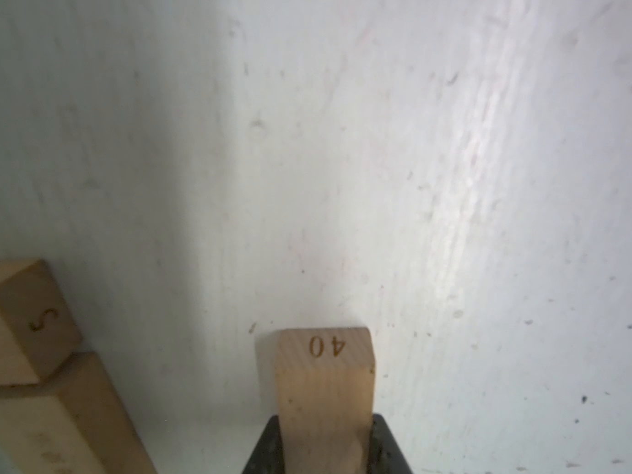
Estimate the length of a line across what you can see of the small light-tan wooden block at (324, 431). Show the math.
Actual span ≈ 2.3 cm
Edges: (281, 431), (370, 431)
Apparent span = 370 − 281 = 89 px
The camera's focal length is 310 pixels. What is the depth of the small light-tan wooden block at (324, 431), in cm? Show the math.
Depth = focal length × actual span ÷ apparent span = 310 × 2.3 ÷ 89 = 8.0 cm
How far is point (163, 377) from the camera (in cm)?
8.7
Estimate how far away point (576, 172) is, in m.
0.064
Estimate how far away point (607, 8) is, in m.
0.053
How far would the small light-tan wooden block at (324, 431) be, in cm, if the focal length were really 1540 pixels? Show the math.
Depth = focal length × actual span ÷ apparent span = 1540 × 2.3 ÷ 89 = 39.8 cm
